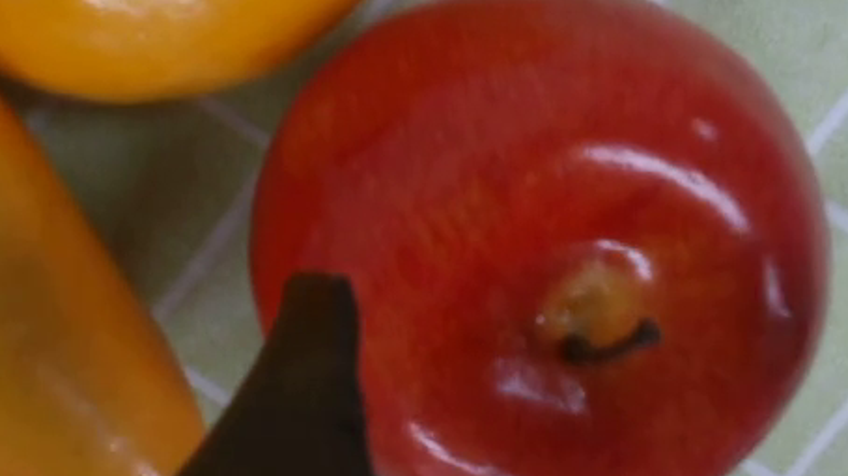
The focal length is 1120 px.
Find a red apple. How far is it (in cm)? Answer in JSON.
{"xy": [538, 249], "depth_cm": 14.2}
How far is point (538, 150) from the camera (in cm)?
14.1
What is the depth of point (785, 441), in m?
0.21
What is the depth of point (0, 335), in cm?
16.3
